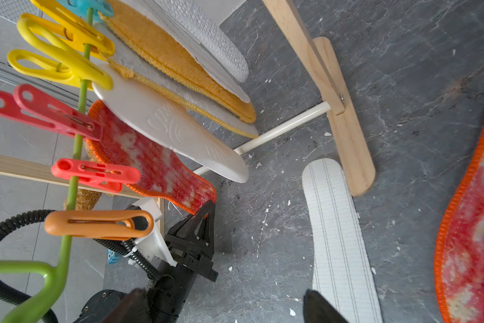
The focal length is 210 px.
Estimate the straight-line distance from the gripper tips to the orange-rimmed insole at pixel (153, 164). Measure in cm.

I estimate 18.1 centimeters.

